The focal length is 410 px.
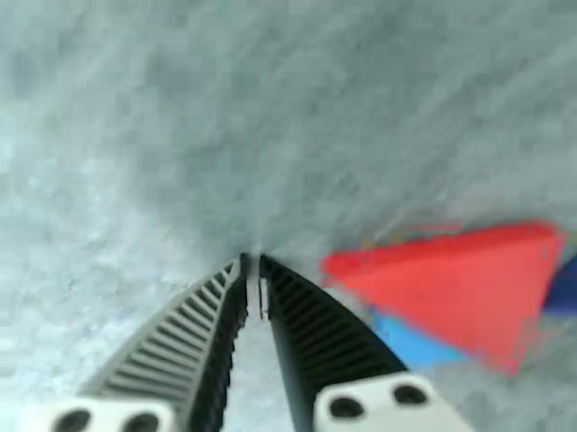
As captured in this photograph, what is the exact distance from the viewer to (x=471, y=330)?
138 millimetres

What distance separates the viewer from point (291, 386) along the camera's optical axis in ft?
0.282

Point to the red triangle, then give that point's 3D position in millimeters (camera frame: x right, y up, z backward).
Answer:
[460,280], at (51, -19, -122)

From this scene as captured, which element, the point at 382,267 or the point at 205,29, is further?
the point at 382,267

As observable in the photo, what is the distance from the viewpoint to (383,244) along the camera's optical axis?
0.117m

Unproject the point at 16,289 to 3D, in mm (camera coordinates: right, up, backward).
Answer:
(-73, -19, -110)

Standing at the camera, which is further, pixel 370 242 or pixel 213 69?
pixel 370 242

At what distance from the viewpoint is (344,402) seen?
0.073 m

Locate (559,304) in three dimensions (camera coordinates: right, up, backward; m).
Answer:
(0.087, -0.028, -0.132)

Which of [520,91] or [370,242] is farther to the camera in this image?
[370,242]

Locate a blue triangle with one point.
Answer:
(410, 342)

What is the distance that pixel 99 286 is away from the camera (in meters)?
0.113

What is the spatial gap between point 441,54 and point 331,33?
2.5cm

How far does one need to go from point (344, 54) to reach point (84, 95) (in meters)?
0.054

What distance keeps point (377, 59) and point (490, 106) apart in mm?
31

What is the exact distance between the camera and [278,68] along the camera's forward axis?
84mm

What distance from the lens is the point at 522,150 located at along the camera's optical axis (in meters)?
0.103

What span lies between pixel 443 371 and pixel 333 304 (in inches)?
3.35

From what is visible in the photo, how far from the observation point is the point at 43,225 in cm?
10.0
